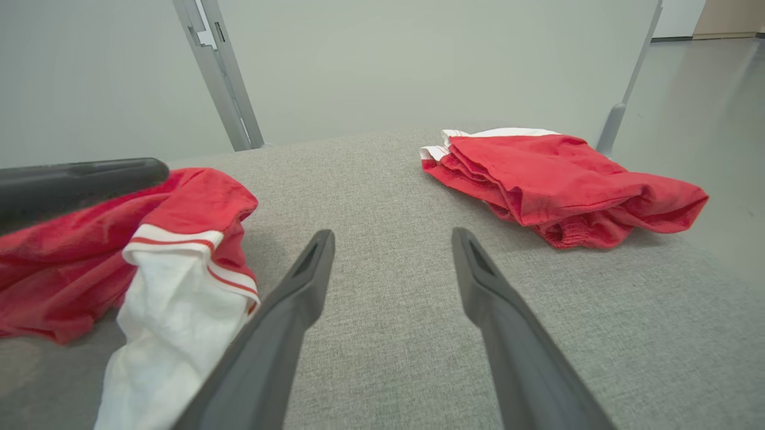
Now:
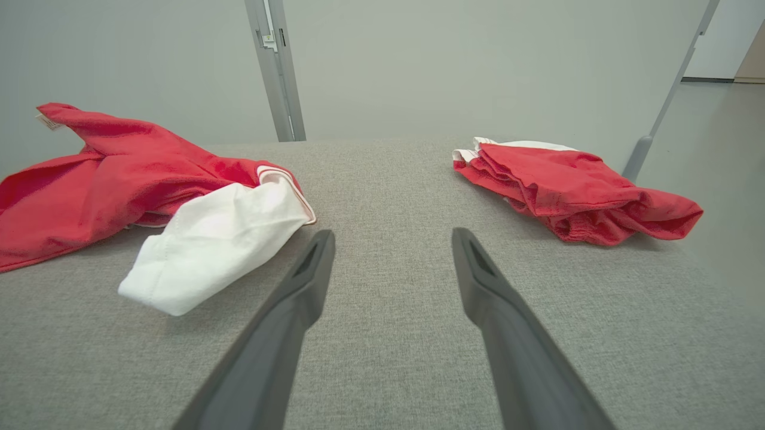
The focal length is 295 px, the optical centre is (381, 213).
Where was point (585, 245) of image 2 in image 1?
[581, 250]
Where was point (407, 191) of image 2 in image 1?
[371, 203]
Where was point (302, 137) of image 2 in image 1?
[259, 141]
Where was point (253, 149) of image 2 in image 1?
[193, 166]
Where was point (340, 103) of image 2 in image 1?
[296, 99]
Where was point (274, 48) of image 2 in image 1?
[212, 45]
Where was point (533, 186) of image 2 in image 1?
[516, 190]
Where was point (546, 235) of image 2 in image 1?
[535, 242]
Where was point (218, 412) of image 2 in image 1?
on the gripper
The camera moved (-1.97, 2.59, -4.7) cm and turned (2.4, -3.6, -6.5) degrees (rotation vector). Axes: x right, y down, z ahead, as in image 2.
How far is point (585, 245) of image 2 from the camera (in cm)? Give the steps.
In image 1: (581, 250)
Lens distortion: small
With the camera's turn undone = (581, 250) rotated by (-2.4, 3.6, 6.5) degrees = (604, 289)
Parallax in y = 289 - 245 = 44 px
Pixels from centre = 289 - 213 = 76 px
Depth = (focal length * move down - pixels from centre * move ahead) / parallax = (295 * 2.59 - 76 * (-4.7)) / 44 = (764.05 - (-357.2)) / 44 = 1121.25 / 44 = 25.5 cm
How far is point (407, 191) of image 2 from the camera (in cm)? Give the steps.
In image 1: (371, 203)
Lens distortion: small
With the camera's turn undone = (371, 203) rotated by (-2.4, 3.6, 6.5) degrees = (390, 215)
Parallax in y = 215 - 191 = 24 px
Pixels from centre = 215 - 213 = 2 px
Depth = (focal length * move down - pixels from centre * move ahead) / parallax = (295 * 2.59 - 2 * (-4.7)) / 24 = (764.05 - (-9.4)) / 24 = 773.45 / 24 = 32.2 cm
